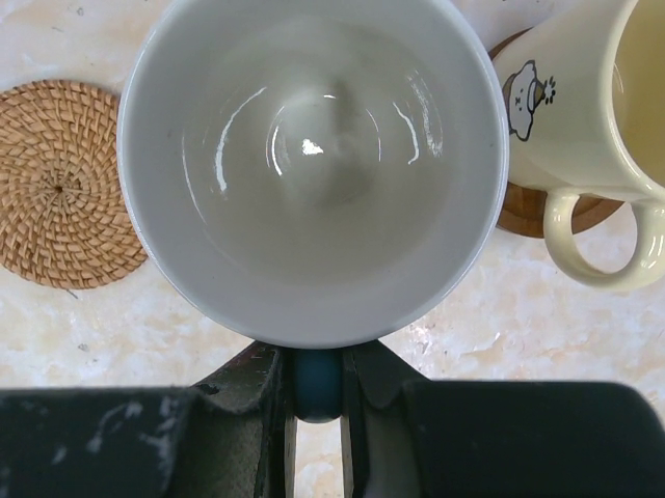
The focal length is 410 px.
1. Okay, the dark coaster @ (530, 221) versus the cream cup @ (582, 93): which one's closer to the camera?
the cream cup
2. From the camera's point of view, which is nearer: the spot at pixel (420, 267) or the spot at pixel (102, 316)?
the spot at pixel (420, 267)
3. I'd like to know how much farther the spot at pixel (9, 232) is than the spot at pixel (231, 63) from where the camera is.
roughly 4.4 inches
4. Tell me how far into the scene the spot at pixel (353, 348) sits, measured from the camera.
roughly 3.9 inches
5. Which object lies further away from the lens, the spot at pixel (464, 228) or the spot at pixel (31, 329)?
the spot at pixel (31, 329)
